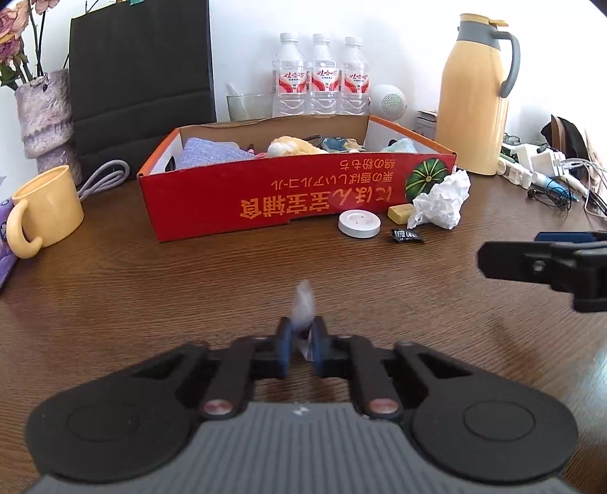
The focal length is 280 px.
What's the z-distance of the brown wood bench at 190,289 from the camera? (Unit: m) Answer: 0.204 metres.
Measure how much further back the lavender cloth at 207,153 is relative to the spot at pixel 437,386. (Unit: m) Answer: 0.260 metres.
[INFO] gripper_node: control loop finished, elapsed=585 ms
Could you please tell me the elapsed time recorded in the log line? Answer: 585 ms
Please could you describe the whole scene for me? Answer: A black gripper reaches over a brown wooden table, with a small blurry whitish object between its tips. Further back is an open red box holding assorted soft-looking items, with a mug to its left and a crumpled tissue by its right end. Bottles, a jug, a black bag and a vase of flowers stand along the white wall behind.
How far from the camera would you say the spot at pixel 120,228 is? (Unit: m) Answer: 0.278 metres.
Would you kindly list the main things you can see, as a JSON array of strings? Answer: ["red cardboard box", "yellow mug", "water bottles", "yellow jug", "black bag", "vase with flowers", "white round lid-like object", "crumpled white tissue", "small black wrapper", "white cables and plugs", "black gripper"]
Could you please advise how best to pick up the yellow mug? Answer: Grip its handle, keeping it upright.
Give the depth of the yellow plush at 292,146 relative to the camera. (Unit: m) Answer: 0.283 metres.
